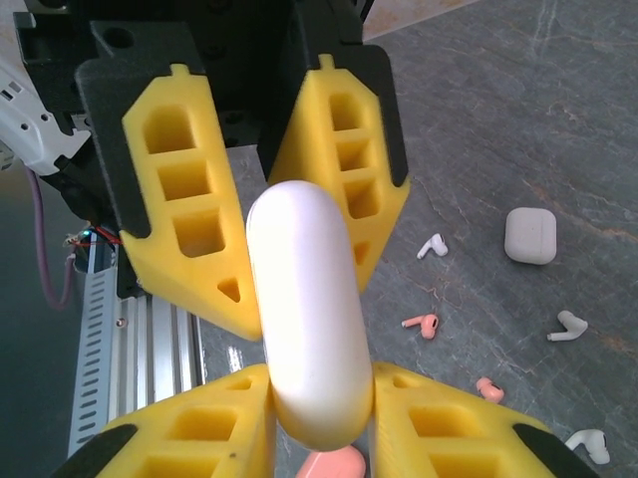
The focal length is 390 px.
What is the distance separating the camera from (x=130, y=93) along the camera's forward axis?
82 millimetres

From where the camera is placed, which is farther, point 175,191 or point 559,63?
point 559,63

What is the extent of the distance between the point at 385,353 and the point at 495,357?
0.314ft

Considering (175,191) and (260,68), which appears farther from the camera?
(260,68)

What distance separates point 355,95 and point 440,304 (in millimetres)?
305

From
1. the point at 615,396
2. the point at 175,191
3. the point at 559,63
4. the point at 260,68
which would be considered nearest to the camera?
the point at 175,191

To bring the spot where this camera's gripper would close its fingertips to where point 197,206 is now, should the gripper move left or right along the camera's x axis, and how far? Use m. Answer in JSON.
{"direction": "left", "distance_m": 0.028}

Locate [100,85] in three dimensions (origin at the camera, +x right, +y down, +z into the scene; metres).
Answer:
(-0.046, -0.031, 0.080)

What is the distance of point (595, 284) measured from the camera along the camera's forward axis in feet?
1.155

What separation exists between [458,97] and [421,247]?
0.788 ft

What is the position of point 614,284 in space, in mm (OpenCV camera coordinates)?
(263, 44, 348)

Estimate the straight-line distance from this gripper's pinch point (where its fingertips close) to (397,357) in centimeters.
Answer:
28.1

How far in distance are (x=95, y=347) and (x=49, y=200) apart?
29.5 cm

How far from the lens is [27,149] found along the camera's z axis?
34.6 cm

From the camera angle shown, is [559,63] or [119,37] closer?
[119,37]

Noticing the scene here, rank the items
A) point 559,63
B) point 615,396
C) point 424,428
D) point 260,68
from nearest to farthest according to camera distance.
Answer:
point 424,428 → point 260,68 → point 615,396 → point 559,63

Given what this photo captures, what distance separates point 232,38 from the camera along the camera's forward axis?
108mm

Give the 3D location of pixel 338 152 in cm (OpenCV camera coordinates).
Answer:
(0.4, -2.2, 10.5)

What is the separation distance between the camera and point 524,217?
38.0cm

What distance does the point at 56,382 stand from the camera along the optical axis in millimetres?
417

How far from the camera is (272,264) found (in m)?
0.081

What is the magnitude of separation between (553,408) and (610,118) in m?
0.345

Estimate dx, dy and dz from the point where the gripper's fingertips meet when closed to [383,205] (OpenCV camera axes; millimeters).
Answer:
(16, -44, 15)

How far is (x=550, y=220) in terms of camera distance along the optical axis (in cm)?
37.3

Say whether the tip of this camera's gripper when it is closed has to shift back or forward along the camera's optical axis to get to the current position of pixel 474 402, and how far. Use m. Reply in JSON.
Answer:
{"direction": "back", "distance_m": 0.022}

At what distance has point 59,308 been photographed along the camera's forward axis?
468 mm

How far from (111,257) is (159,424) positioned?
1.632 ft
